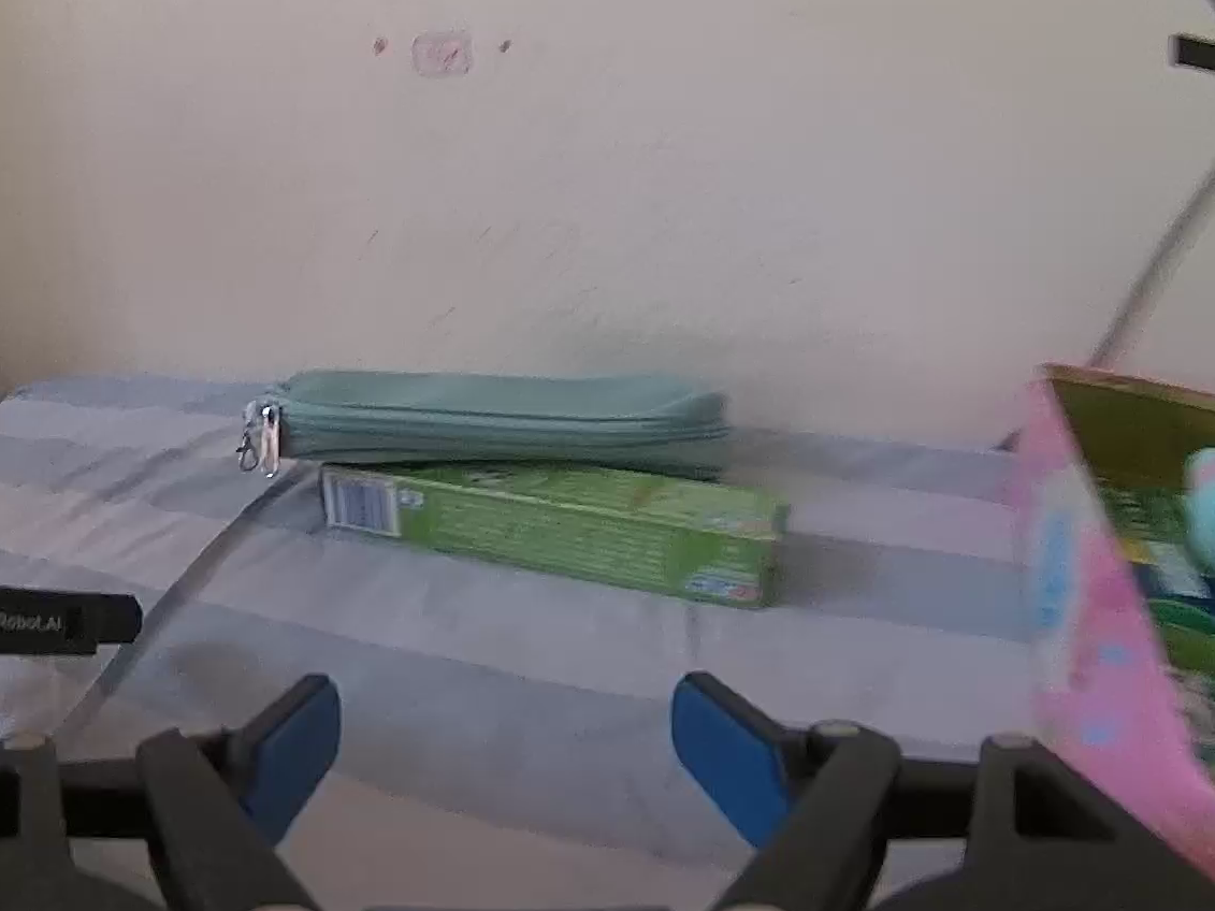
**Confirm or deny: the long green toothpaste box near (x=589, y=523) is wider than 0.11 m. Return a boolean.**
False

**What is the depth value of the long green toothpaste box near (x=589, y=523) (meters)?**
Approx. 0.31 m.

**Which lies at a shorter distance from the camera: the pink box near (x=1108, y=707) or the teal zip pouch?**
The pink box.

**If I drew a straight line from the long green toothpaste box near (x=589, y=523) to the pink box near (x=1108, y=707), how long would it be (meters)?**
Approx. 0.20 m.

